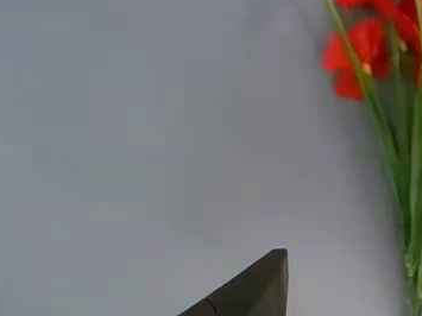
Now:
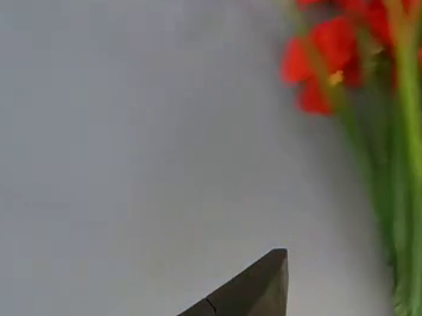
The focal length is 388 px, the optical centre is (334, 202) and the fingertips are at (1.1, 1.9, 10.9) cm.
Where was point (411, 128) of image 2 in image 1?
out of view
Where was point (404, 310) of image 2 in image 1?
[412, 268]
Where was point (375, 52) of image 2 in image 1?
[400, 49]
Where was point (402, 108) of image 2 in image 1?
[420, 96]
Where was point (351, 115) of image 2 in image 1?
[376, 101]
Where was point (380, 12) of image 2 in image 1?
[409, 15]
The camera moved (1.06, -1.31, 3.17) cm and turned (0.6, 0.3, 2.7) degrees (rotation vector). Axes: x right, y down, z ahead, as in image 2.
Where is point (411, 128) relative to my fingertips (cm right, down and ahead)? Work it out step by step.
In image 1: out of view, so can't triangulate
Depth by eye ≈ 14.2 cm
Right of the camera = (x - centre x) × depth / focal length = (411 - 334) × 14.2 / 388 = 2.8 cm
Down from the camera = (y - centre y) × depth / focal length = (128 - 202) × 14.2 / 388 = -2.7 cm
From the fingertips = (right, down, depth) - fingertips = (2.8, -2.7, 14.2) - (1.1, 1.9, 10.9) = (1.7, -4.6, 3.3) cm
Between the fingers? no
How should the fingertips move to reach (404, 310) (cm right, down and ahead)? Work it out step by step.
In image 1: (412, 268)
Lens distortion: small
With the camera's turn undone = (412, 268) rotated by (-0.6, -0.3, -2.7) degrees = (413, 268)
Disparity in y = 268 - 310 = -42 px
Pixels from centre = 268 - 202 = 66 px
Depth = (focal length × move down - pixels from centre × move ahead) / disparity = (388 × (-1.31) - 66 × 3.17) / (-42) = (-508.28 - 209.22) / (-42) = -717.5 / (-42) = 17.1 cm
Right of the camera = (x - centre x) × depth / focal length = (404 - 334) × 17.1 / 388 = 3.1 cm
Down from the camera = (y - centre y) × depth / focal length = (310 - 202) × 17.1 / 388 = 4.8 cm
From the fingertips = (right, down, depth) - fingertips = (3.1, 4.8, 17.1) - (1.1, 1.9, 10.9) = (2.0, 2.9, 6.2) cm
Between the fingers? no
